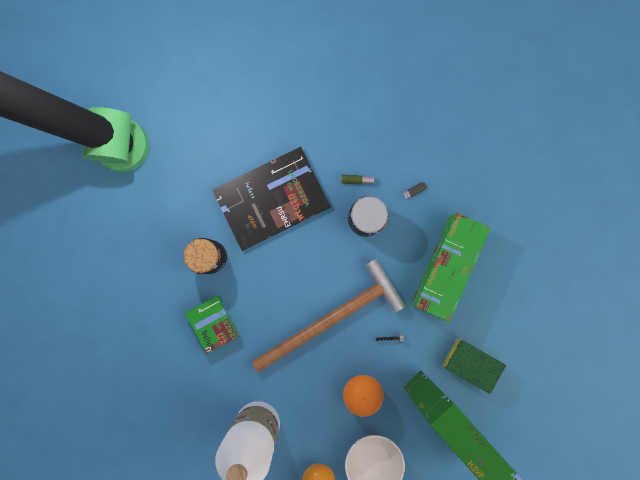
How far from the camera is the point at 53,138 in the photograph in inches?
48.30

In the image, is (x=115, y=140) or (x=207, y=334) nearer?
(x=115, y=140)

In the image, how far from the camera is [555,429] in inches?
47.20

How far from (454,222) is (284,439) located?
1.772 feet

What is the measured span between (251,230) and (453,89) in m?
0.50

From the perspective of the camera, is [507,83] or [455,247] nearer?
[455,247]

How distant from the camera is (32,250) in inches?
47.86

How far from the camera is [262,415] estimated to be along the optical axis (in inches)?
43.37

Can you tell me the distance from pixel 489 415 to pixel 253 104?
782 mm

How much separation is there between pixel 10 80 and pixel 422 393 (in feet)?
2.69

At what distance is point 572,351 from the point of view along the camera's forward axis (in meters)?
1.21

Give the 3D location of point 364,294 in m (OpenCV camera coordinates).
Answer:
(0.087, 0.107, 1.188)

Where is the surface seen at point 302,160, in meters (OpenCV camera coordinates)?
(-0.035, -0.159, 1.209)

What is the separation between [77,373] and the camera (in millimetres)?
1204

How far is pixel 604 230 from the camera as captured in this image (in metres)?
1.22

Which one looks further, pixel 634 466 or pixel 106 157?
pixel 634 466

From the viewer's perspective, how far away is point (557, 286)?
1213 mm
